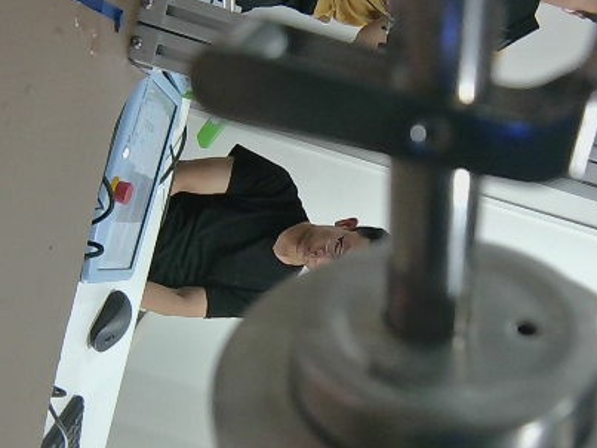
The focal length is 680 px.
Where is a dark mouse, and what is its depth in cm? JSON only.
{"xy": [111, 322], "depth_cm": 108.6}
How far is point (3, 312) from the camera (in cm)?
48.5
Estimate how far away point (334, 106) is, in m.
0.11
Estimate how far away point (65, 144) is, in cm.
50.5
